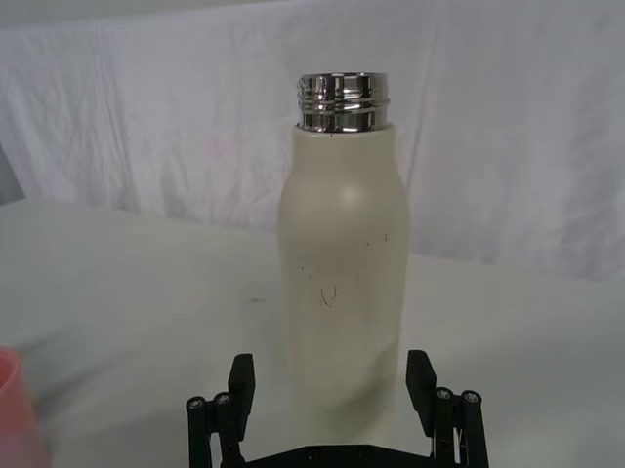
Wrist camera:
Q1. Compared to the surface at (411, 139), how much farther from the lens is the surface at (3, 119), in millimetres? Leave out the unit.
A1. 277

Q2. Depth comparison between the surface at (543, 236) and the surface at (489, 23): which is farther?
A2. surface at (543, 236)

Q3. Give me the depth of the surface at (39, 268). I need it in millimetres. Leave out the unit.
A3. 493

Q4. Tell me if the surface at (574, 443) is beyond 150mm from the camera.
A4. Yes.

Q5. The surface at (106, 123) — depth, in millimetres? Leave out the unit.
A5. 680

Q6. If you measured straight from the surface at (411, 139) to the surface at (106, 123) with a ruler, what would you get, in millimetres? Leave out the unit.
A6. 534

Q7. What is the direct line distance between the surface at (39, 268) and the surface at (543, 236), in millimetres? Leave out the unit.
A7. 650

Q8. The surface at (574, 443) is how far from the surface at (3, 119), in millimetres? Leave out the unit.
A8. 1036

